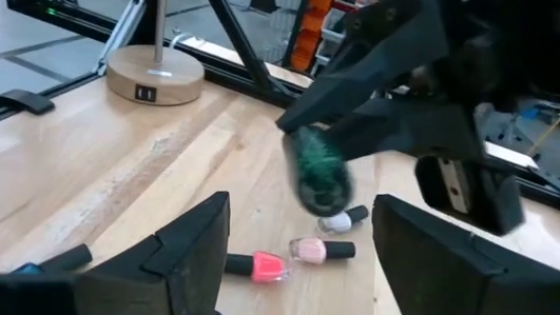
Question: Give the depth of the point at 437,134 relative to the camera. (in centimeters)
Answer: 15.7 centimeters

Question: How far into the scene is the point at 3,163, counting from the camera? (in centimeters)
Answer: 30.5 centimeters

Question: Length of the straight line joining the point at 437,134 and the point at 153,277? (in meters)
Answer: 0.140 meters

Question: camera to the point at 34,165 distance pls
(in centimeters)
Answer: 31.4 centimeters

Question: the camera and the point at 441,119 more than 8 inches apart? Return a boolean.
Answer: false

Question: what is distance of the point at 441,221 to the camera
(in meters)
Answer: 0.083 meters

